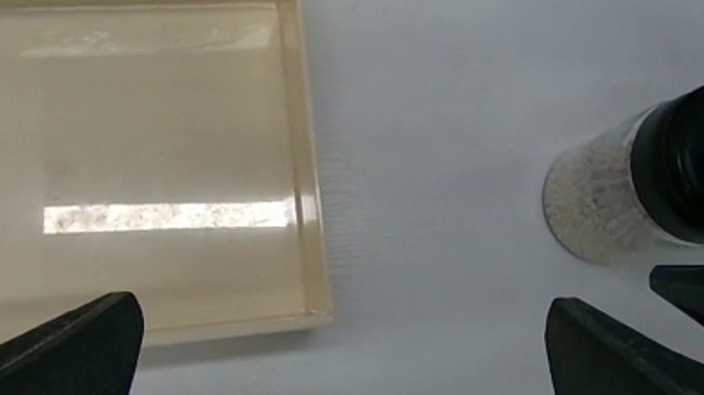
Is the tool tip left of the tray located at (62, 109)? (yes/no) No
